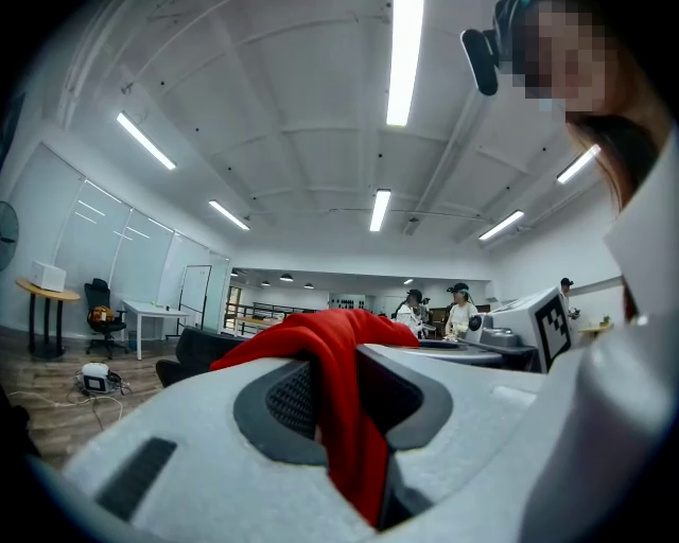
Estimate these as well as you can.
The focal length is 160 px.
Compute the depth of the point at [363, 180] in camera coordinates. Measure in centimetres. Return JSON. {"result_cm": 298.8}
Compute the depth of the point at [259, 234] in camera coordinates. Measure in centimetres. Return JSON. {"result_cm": 493.9}
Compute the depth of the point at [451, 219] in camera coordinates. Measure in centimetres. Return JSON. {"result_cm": 366.9}
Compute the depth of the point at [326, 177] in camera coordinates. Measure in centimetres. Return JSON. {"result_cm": 316.3}
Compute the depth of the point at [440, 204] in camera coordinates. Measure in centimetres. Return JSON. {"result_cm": 320.7}
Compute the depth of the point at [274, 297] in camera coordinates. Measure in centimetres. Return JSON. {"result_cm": 558.7}
